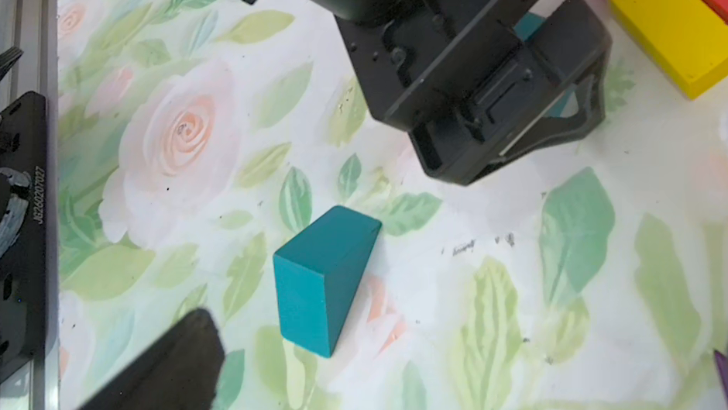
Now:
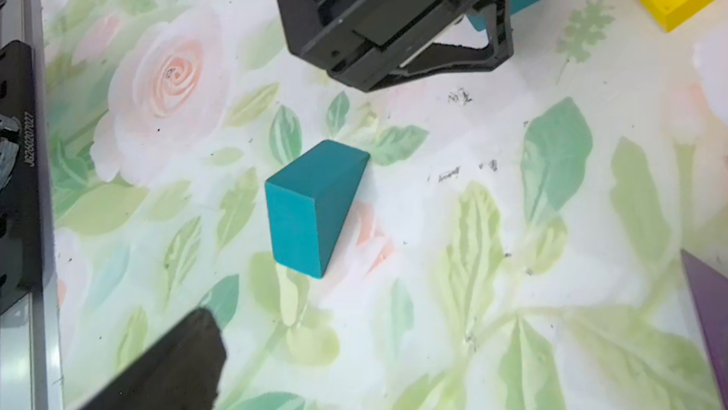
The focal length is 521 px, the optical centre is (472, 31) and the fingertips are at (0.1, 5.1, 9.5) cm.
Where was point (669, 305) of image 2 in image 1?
[701, 405]
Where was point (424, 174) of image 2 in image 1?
[437, 247]
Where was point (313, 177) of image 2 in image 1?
[324, 249]
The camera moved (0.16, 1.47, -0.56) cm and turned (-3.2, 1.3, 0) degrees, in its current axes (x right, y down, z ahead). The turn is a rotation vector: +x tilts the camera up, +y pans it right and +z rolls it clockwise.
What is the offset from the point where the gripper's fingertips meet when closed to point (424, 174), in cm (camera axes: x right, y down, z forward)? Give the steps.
In image 1: (437, 247)
Lens distortion: small, but non-square pixels can throw off triangulation
Estimated depth ~ 24.3 cm
Right of the camera ~ -2.2 cm
Down from the camera ~ 6.2 cm
From the fingertips = (right, down, depth) - fingertips = (-2.2, 6.2, 24.3) - (0.1, 5.1, 9.5) = (-2.3, 1.1, 14.8) cm
If I closed now, would that point be between the fingertips? no
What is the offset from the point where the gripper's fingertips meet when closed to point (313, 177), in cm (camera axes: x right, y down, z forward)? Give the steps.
In image 1: (324, 249)
Lens distortion: small, but non-square pixels can throw off triangulation
Estimated depth ~ 23.9 cm
Right of the camera ~ -7.3 cm
Down from the camera ~ 6.2 cm
From the fingertips = (right, down, depth) - fingertips = (-7.3, 6.2, 23.9) - (0.1, 5.1, 9.5) = (-7.4, 1.1, 14.4) cm
If I closed now, would that point be between the fingertips? no
